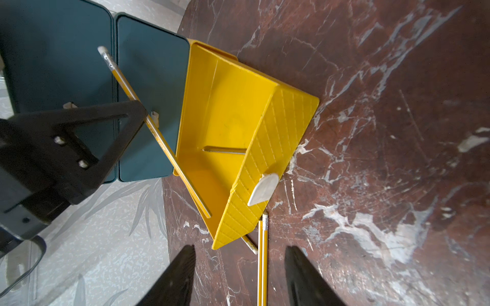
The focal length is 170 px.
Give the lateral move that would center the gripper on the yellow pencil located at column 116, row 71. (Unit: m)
My estimate is 0.114 m left.
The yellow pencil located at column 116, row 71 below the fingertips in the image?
No.
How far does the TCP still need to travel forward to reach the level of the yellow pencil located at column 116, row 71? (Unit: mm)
109 mm along the approach axis.
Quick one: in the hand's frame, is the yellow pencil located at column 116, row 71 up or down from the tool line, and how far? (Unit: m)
It's 0.080 m up in the gripper's frame.
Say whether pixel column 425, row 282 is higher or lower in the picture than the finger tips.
Pixel column 425, row 282 is lower in the picture.
